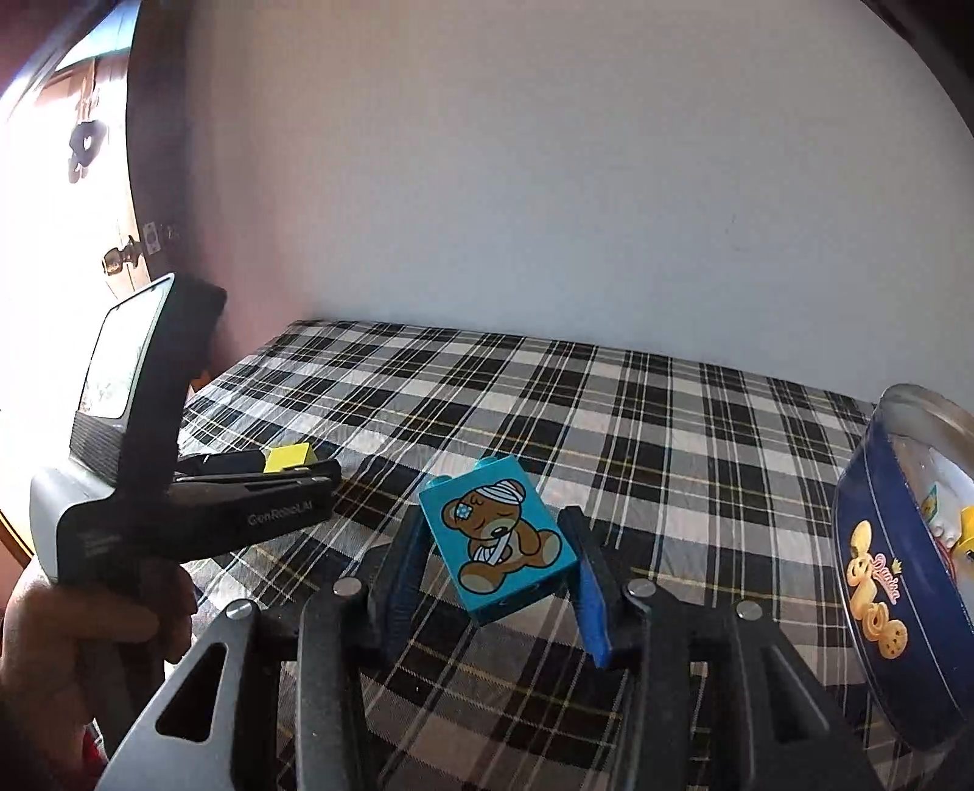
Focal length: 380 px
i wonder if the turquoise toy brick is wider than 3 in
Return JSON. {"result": false}
